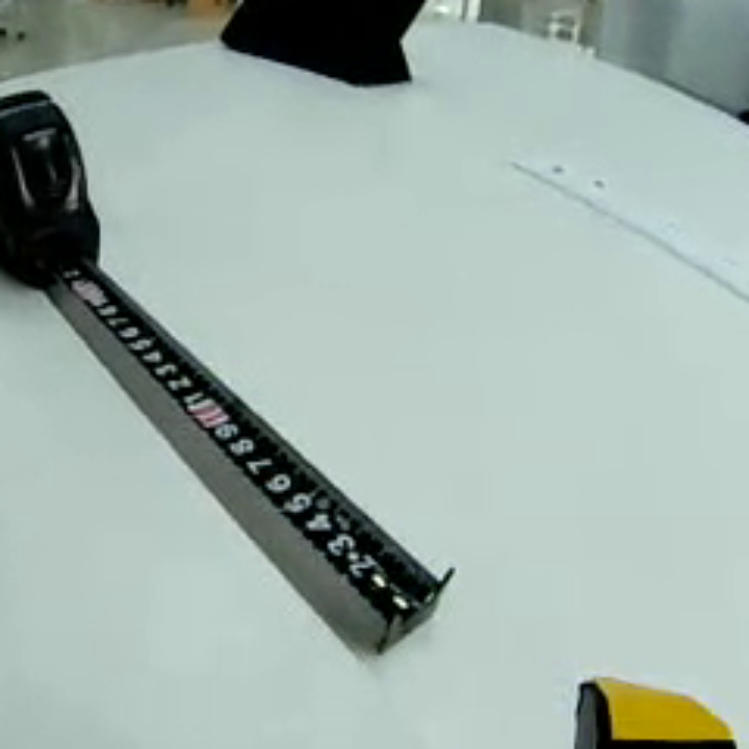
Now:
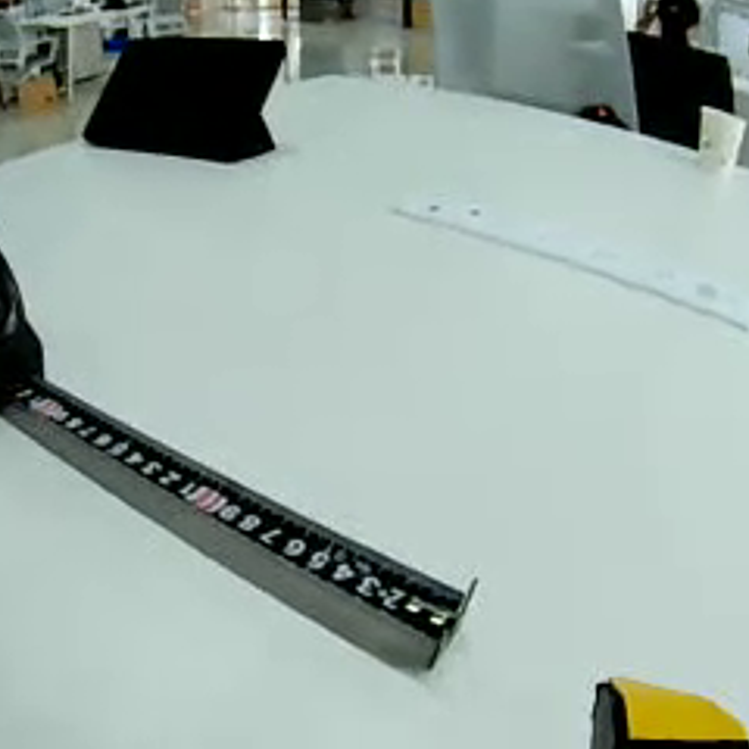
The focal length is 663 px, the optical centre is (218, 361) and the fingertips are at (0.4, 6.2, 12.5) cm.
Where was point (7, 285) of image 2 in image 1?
[71, 163]
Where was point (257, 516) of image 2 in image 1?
[252, 441]
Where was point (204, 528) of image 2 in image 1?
[197, 443]
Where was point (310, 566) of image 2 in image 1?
[287, 507]
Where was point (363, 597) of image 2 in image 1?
[330, 556]
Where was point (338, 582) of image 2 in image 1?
[310, 532]
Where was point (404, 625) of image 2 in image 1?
[362, 599]
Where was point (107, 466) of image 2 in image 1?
[126, 361]
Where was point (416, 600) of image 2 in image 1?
[384, 575]
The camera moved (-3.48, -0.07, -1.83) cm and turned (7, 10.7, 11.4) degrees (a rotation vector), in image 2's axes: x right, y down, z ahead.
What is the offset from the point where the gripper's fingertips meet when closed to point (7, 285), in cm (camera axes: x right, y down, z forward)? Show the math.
Match in image 1: (71, 163)
Lens distortion: small
With the camera's turn undone = (71, 163) rotated by (-7, -10.7, -11.4) degrees = (-90, 285)
Disparity in x = -90 - 7 = -97 px
Pixels from centre = -90 - 218 = -308 px
Depth = (focal length · move right - pixels from centre · move ahead) / disparity = (663 · (-3.48) - (-308) · (-1.83)) / (-97) = (-2307.24 - 563.64) / (-97) = -2870.88 / (-97) = 29.6 cm
Right of the camera ≈ -9.8 cm
Down from the camera ≈ -3.5 cm
Offset = (right, down, depth) - fingertips = (-9.8, -3.5, 29.6) - (0.4, 6.2, 12.5) = (-10.2, -9.7, 17.1) cm
If I closed now, would that point be between the fingertips? no
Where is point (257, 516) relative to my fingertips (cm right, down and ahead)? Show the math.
Match in image 1: (252, 441)
Lens distortion: small
With the camera's turn undone = (252, 441) rotated by (-7, -10.7, -11.4) degrees = (152, 529)
Disparity in x = 152 - 257 = -105 px
Pixels from centre = 152 - 218 = -66 px
Depth = (focal length · move right - pixels from centre · move ahead) / disparity = (663 · (-3.48) - (-66) · (-1.83)) / (-105) = (-2307.24 - 120.78) / (-105) = -2428.02 / (-105) = 23.1 cm
Right of the camera = (x - centre x) · depth / focal length = (257 - 218) · 23.1 / 663 = 1.4 cm
Down from the camera = (y - centre y) · depth / focal length = (516 - 361) · 23.1 / 663 = 5.4 cm
Offset = (right, down, depth) - fingertips = (1.4, 5.4, 23.1) - (0.4, 6.2, 12.5) = (1.0, -0.8, 10.6) cm
If I closed now, would that point be between the fingertips? no
